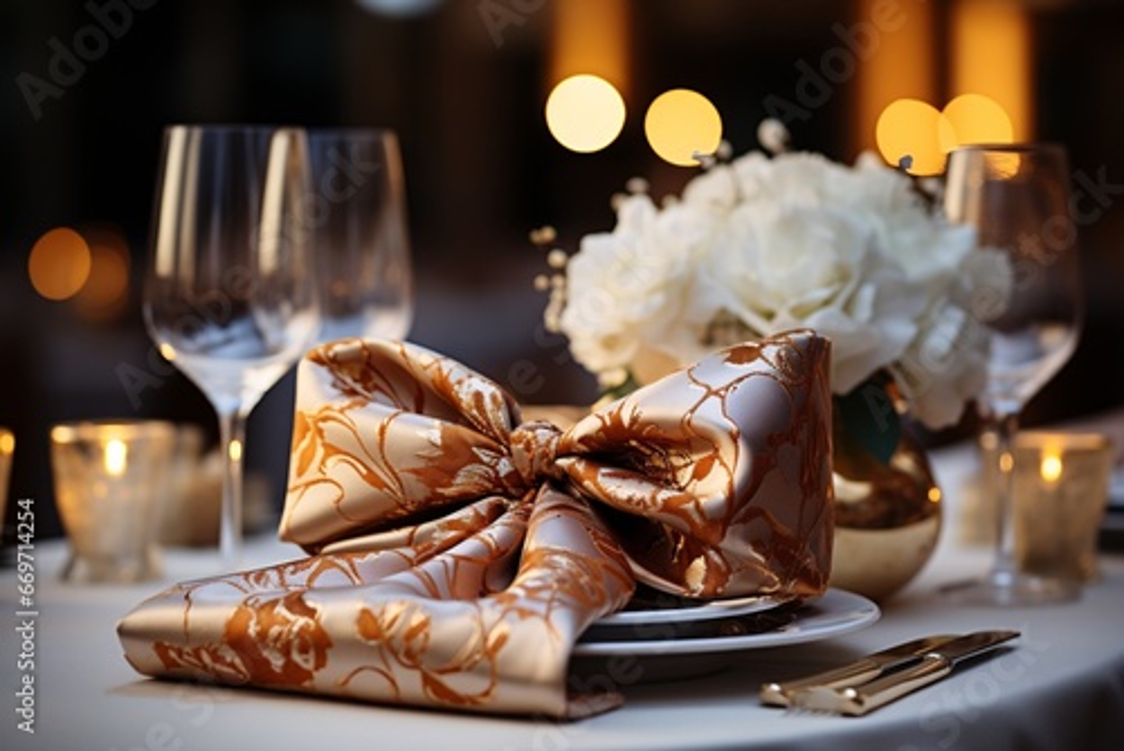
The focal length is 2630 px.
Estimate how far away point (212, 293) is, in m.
1.222
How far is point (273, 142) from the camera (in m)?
1.231
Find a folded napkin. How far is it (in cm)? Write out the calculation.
Pixel: (504, 527)
Edges: (120, 628), (828, 439)
Span in the image = √((828 - 120)² + (628 - 439)²) = 733 px
Actual span ≈ 27.1 cm
Distance = focal length × actual span / span in the image = 2630 × 27.1 / 733 = 97.2 cm
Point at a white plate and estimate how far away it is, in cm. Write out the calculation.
Pixel: (799, 630)
Edges: (576, 655), (880, 612)
Span in the image = √((880 - 576)² + (655 - 612)²) = 307 px
Actual span ≈ 11.7 cm
Distance = focal length × actual span / span in the image = 2630 × 11.7 / 307 = 100.2 cm
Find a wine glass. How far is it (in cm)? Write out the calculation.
Pixel: (1017, 315)
Edges: (1017, 603), (1021, 145)
Span in the image = √((1021 - 1017)² + (603 - 145)²) = 458 px
Actual span ≈ 22.0 cm
Distance = focal length × actual span / span in the image = 2630 × 22.0 / 458 = 126.3 cm
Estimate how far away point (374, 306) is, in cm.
135.8
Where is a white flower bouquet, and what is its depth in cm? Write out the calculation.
Pixel: (790, 277)
Edges: (565, 268), (1005, 291)
Span in the image = √((1005 - 565)² + (291 - 268)²) = 441 px
Actual span ≈ 19.9 cm
Distance = focal length × actual span / span in the image = 2630 × 19.9 / 441 = 118.7 cm
